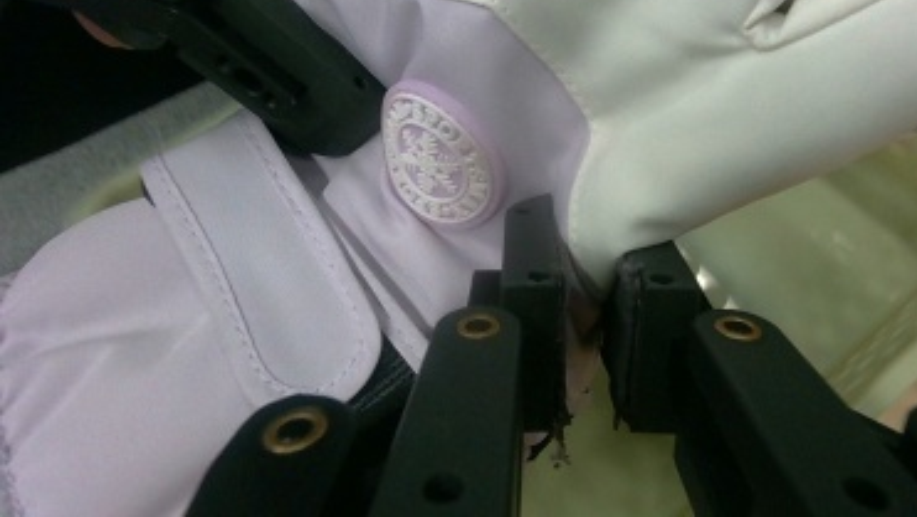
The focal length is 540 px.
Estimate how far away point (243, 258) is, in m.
0.097
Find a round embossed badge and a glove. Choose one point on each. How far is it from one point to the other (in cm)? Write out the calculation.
Round embossed badge: pixel (441, 166), depth ≈ 9.6 cm
Glove: pixel (631, 68), depth ≈ 8.0 cm
Gap across the image ≈ 3.4 cm
Depth gap = 9.6 - 8.0 = 1.6 cm
Straight-line distance = sqrt(gap across the image^2 + depth gap^2) = sqrt(3.4^2 + 1.6^2) = 3.8 cm
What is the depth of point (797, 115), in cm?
7.2
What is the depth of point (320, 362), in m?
0.086
